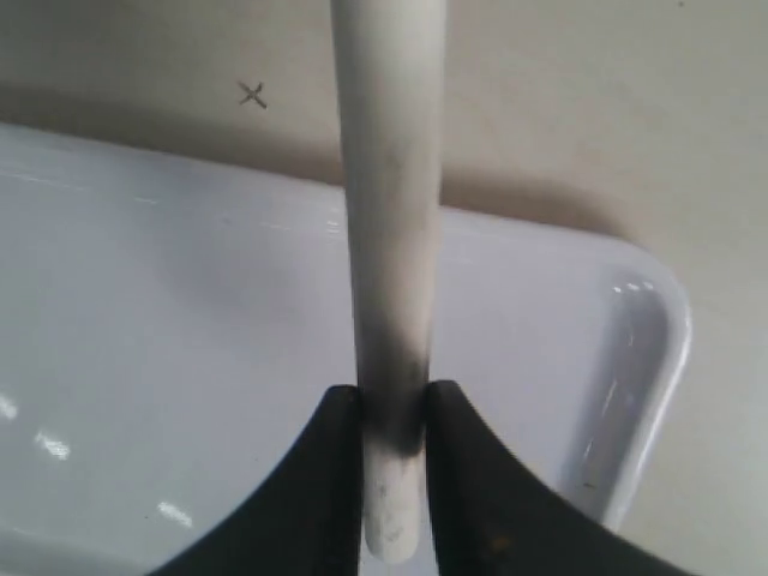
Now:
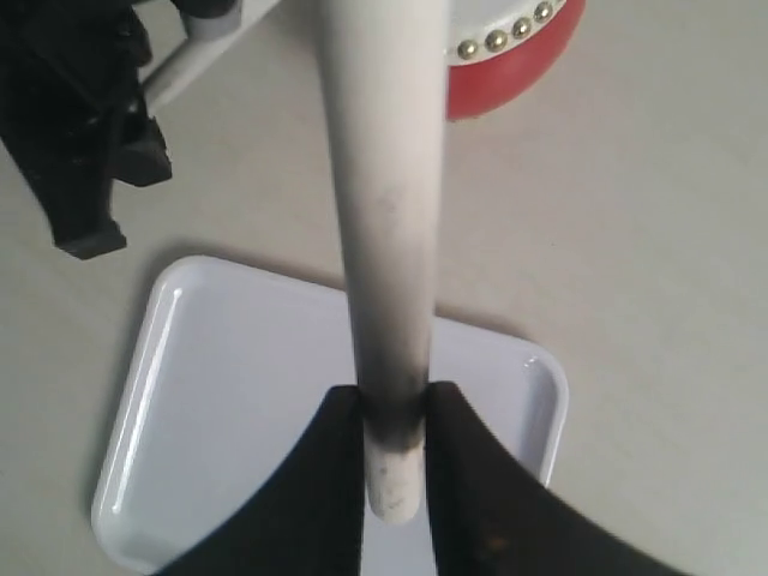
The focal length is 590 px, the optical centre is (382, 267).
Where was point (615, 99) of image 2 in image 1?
out of view
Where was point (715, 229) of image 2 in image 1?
out of view
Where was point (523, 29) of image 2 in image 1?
out of view
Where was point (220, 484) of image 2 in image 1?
[97, 475]
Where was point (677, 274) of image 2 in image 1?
out of view
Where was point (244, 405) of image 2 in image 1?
[97, 368]
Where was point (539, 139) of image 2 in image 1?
out of view
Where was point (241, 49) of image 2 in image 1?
out of view
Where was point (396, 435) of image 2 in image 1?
moved
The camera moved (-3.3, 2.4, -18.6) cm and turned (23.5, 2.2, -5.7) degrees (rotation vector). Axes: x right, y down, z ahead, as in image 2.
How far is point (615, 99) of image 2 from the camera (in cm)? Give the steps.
In image 1: out of view, so can't triangulate
Depth by eye ≈ 35.2 cm
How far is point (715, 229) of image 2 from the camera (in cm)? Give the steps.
In image 1: out of view, so can't triangulate
Depth by eye ≈ 34.4 cm
